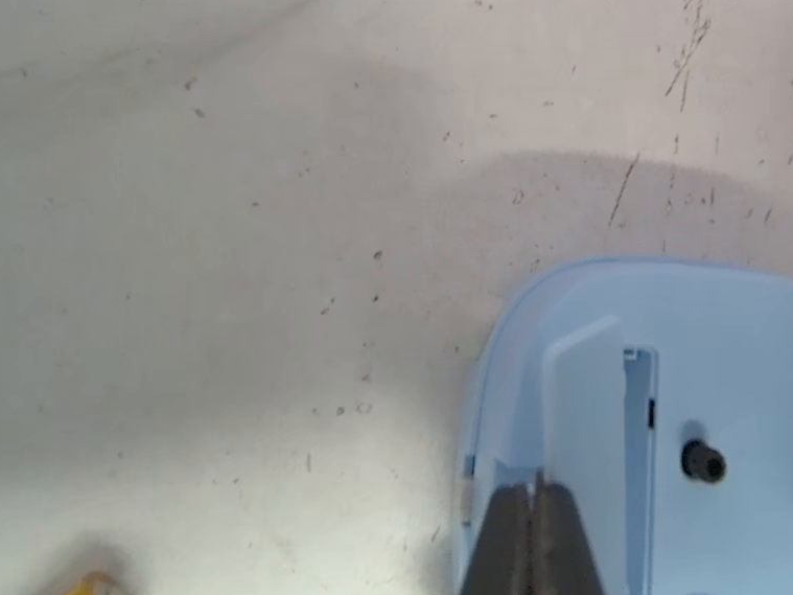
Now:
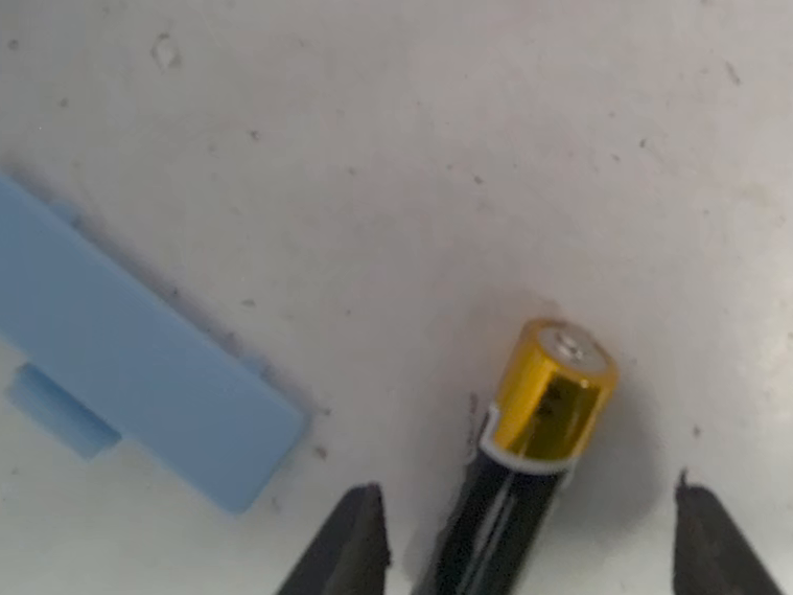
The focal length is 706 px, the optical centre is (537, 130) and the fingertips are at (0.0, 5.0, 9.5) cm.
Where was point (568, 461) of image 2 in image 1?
out of view
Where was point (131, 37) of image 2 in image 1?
out of view
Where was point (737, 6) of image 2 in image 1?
[330, 423]
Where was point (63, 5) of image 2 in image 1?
out of view
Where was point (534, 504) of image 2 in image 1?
out of view
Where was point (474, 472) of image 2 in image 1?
out of view
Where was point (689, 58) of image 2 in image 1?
[289, 440]
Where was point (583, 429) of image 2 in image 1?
out of view
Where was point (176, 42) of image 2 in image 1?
out of view
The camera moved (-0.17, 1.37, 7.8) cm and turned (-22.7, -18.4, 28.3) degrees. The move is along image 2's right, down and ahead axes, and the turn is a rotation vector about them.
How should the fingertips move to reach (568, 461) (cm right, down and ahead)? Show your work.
Match in image 1: out of view, so can't triangulate
Depth ≈ 9.2 cm
Right of the camera ≈ 0.4 cm
Down from the camera ≈ 4.1 cm
From the fingertips = (right, down, depth) - fingertips = (0.4, 4.1, 9.2) - (0.0, 5.0, 9.5) = (0.4, -0.9, -0.3) cm
Between the fingers? maybe
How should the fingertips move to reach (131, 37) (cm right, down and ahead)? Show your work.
Match in image 1: out of view, so can't triangulate
Depth ≈ 9.8 cm
Right of the camera = (x - centre x) * depth / focal length = (131 - 537) * 9.8 / 706 = -5.6 cm
Down from the camera = (y - centre y) * depth / focal length = (37 - 130) * 9.8 / 706 = -1.3 cm
From the fingertips = (right, down, depth) - fingertips = (-5.6, -1.3, 9.8) - (0.0, 5.0, 9.5) = (-5.6, -6.3, 0.3) cm
Between the fingers? no
